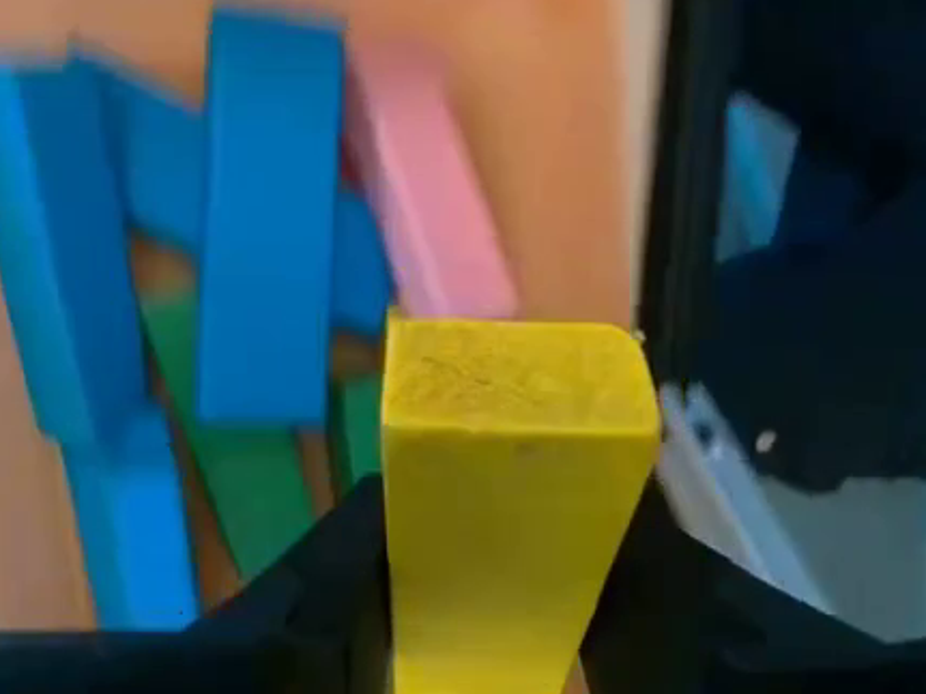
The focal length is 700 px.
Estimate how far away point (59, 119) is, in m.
0.119
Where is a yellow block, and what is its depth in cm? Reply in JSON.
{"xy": [508, 512], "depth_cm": 7.1}
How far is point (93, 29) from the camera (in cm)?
15.9
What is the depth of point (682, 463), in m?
0.223
